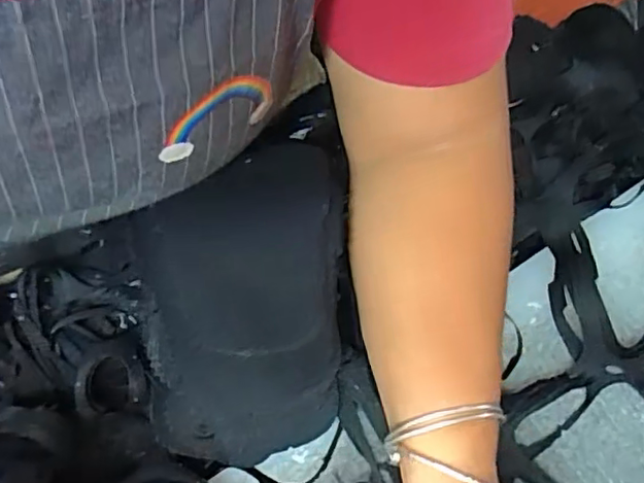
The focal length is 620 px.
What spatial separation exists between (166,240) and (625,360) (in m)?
0.282

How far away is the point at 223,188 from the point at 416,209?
0.356 feet

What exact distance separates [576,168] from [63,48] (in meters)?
0.325

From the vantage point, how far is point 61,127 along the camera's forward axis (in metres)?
0.237

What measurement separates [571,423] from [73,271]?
1.042 feet

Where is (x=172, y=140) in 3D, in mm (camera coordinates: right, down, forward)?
(-68, -46, 278)

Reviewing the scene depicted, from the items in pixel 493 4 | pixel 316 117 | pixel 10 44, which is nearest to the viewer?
pixel 10 44

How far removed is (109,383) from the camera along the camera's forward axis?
37.8cm

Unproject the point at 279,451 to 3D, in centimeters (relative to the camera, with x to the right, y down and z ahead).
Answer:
(-2.4, 12.0, 35.1)

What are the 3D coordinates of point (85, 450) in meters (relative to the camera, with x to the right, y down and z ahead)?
(-0.138, 0.122, 0.353)

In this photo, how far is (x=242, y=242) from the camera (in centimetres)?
34.1

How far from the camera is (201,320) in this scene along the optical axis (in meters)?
0.329

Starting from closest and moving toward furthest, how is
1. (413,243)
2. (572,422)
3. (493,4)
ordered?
(493,4), (413,243), (572,422)

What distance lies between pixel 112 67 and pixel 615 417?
346 millimetres

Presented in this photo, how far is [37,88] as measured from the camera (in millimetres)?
218

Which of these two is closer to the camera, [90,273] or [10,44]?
[10,44]

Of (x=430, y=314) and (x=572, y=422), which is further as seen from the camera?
(x=572, y=422)

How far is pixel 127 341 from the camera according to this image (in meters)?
0.364

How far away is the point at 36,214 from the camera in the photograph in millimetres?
287

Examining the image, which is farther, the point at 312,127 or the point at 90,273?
the point at 312,127

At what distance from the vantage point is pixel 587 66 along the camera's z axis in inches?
17.65

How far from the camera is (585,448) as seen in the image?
37.6 cm

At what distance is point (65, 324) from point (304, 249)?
150 mm
